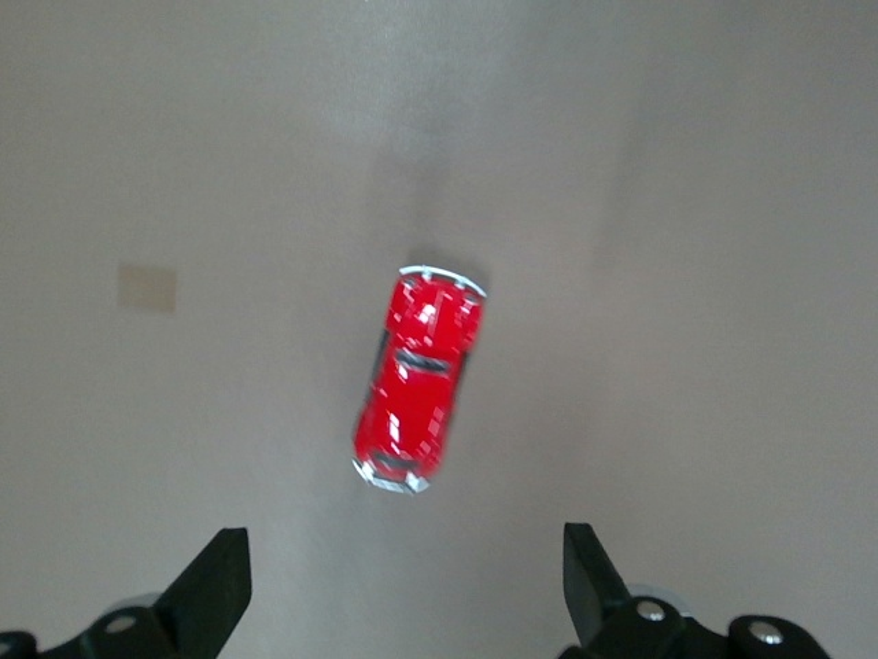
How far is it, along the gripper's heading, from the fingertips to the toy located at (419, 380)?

9.4cm.

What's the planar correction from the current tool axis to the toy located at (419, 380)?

Left by 0.1cm, up by 3.2cm.

